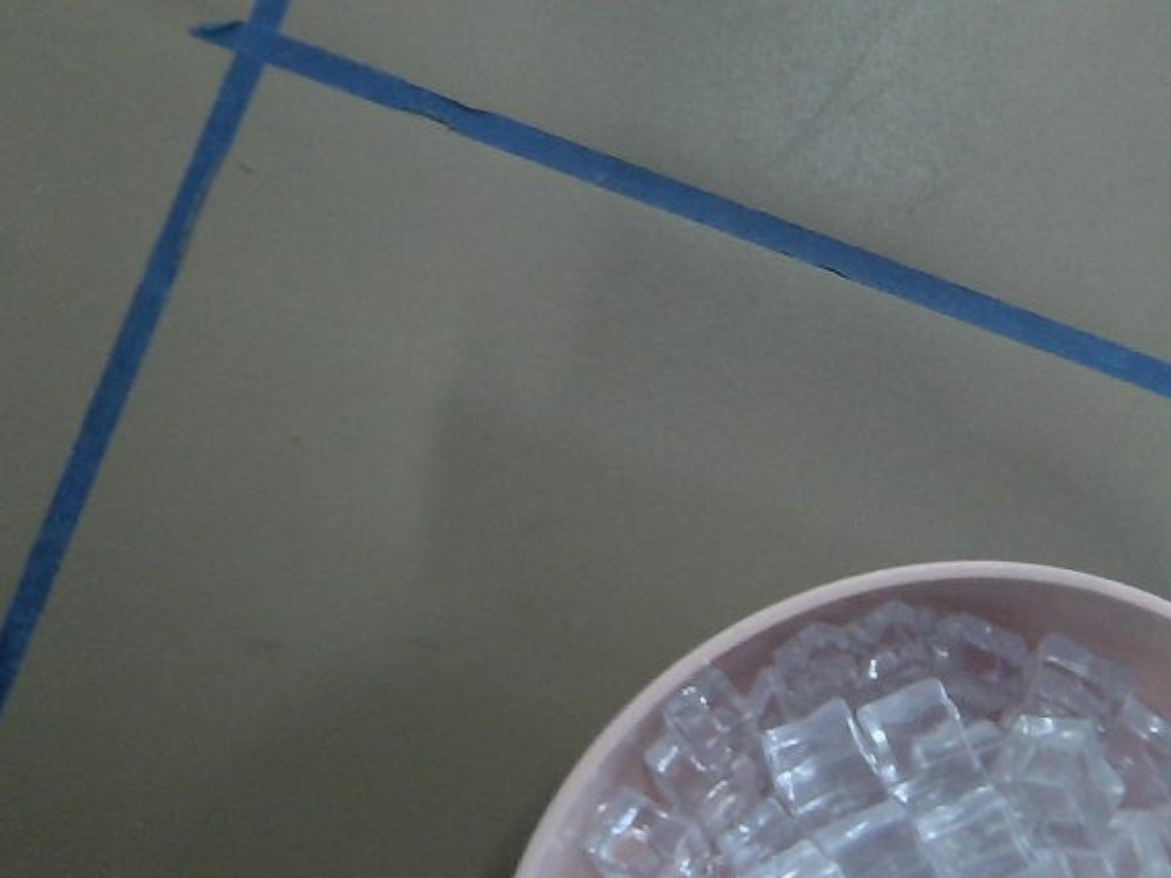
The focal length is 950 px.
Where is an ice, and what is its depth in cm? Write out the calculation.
Position in the image: (824, 776)
Edges: (800, 721), (841, 815)
Size in pixels = √((841 − 800)² + (815 − 721)²) = 103 px
Real size ≈ 2.5 cm
Distance = focal length × real size ÷ size in pixels = 950 × 2.5 ÷ 103 = 23.1 cm
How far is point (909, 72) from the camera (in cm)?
29.8
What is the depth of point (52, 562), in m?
0.287
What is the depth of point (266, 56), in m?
0.292
